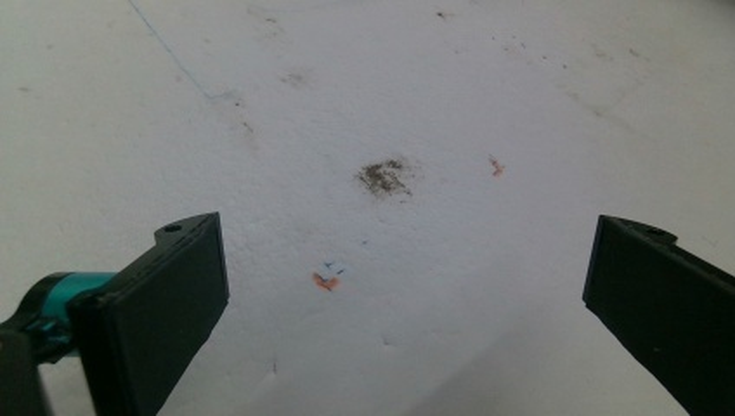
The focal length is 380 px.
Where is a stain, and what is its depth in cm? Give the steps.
Pixel: (383, 175)
Endpoints: (357, 178), (406, 178)
Apparent size = 406 - 357 = 49 px
Actual size ≈ 2.1 cm
Depth = focal length * actual size / apparent size = 380 * 2.1 / 49 = 16.3 cm
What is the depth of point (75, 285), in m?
0.07
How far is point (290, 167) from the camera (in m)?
0.15
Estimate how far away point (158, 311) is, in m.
0.07
